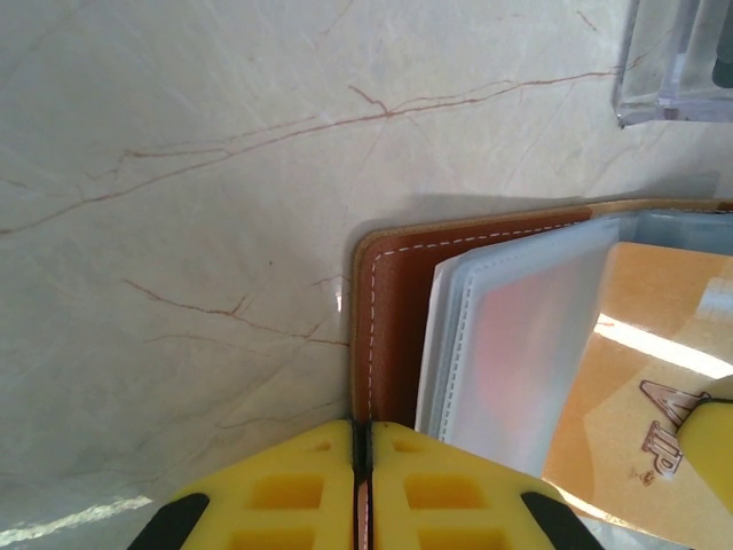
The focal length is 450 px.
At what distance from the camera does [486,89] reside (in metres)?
0.077

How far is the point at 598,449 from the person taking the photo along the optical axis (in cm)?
11.9

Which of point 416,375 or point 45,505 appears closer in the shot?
point 45,505

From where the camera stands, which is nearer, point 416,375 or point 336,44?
point 336,44

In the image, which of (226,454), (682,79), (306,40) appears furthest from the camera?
(682,79)

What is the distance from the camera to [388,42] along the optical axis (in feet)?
0.216

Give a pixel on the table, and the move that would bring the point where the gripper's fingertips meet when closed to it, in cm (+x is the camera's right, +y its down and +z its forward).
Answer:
[172,228], offset (-2.7, -4.2, -3.1)

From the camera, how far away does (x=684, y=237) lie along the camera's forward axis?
0.100 meters

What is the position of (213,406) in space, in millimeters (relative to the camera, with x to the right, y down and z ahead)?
(-25, 22, 75)

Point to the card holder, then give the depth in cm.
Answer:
(389, 287), 8.0 cm

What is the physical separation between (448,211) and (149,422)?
6.2cm

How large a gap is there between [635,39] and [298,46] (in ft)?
0.237

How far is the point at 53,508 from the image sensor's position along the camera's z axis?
0.069 meters

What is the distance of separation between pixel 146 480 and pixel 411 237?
61mm

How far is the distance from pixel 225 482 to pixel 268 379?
1.9 centimetres

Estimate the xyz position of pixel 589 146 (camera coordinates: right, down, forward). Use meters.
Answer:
(0.049, -0.028, 0.095)

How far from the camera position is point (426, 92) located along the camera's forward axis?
0.236ft

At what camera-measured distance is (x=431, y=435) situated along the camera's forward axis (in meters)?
0.088

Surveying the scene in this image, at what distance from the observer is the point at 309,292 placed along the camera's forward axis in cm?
7.6
